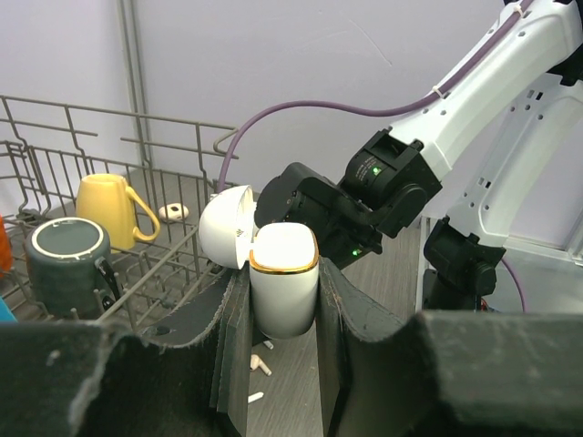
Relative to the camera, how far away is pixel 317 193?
31.0 centimetres

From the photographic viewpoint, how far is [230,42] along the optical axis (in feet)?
2.44

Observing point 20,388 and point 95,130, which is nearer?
point 20,388

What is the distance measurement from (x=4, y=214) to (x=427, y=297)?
71.7 centimetres

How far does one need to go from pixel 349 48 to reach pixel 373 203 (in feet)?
1.54

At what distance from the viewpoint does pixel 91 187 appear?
479mm

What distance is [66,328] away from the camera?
3.4cm

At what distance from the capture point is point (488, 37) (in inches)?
12.71

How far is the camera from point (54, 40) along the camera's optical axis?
650 mm

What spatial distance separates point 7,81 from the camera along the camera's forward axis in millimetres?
592

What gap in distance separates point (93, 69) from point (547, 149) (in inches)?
32.13

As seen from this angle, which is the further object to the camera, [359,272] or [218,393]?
[359,272]

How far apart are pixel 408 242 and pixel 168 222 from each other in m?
0.46

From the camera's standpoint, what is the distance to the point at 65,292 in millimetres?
393

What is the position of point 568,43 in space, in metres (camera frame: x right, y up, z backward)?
(0.247, 0.158, -0.317)

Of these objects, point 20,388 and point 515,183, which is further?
point 515,183

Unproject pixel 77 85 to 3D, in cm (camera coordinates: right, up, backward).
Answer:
(-43.4, 27.4, -71.5)
